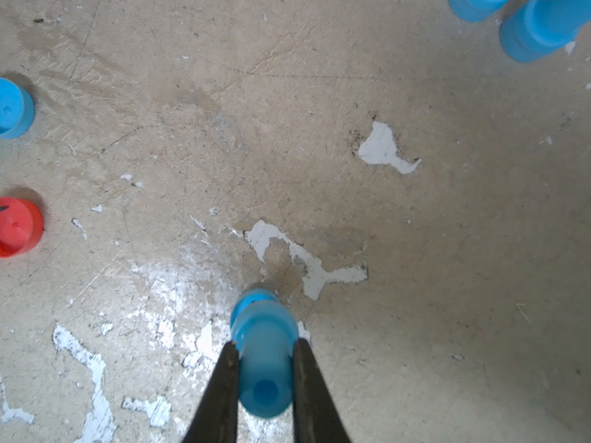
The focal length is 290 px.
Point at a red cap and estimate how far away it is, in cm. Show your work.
Position in the image: (10, 220)
Edge pixels: (10, 197), (10, 256)
Span in the image = 256 − 197 = 59 px
Physical span ≈ 2.7 cm
Depth = focal length × physical span / span in the image = 290 × 2.7 / 59 = 13.3 cm
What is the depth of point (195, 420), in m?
0.064
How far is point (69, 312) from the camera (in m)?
0.141
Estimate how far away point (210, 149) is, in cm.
14.5
